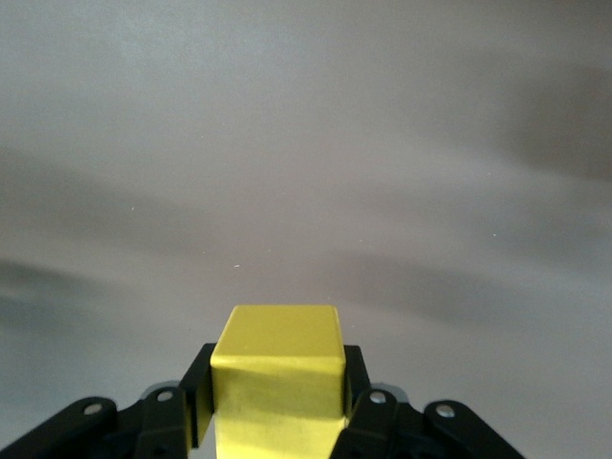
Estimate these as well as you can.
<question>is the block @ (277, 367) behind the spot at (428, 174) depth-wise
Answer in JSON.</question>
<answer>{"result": false}</answer>
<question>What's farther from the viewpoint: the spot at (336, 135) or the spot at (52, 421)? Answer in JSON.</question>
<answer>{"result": "spot at (336, 135)"}</answer>
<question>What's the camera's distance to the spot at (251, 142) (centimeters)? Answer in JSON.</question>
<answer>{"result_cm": 37.8}</answer>
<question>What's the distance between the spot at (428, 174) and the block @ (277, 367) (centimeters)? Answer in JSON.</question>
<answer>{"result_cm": 30.0}</answer>
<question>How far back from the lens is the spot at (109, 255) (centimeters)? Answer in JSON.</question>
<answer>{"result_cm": 42.7}</answer>
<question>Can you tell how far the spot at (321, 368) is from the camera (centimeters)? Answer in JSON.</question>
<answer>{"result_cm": 13.4}</answer>
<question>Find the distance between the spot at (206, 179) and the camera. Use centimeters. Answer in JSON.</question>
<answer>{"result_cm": 39.3}</answer>
